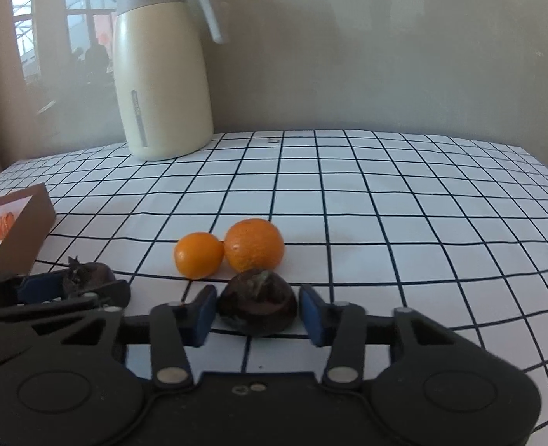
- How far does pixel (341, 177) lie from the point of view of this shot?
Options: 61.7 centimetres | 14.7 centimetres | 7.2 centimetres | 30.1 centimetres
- 30.1 centimetres
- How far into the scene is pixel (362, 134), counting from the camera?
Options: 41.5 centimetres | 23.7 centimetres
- 41.5 centimetres
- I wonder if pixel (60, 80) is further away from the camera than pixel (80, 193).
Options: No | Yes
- Yes
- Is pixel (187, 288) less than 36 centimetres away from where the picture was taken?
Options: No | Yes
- Yes
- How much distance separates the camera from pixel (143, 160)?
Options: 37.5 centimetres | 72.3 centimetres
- 37.5 centimetres
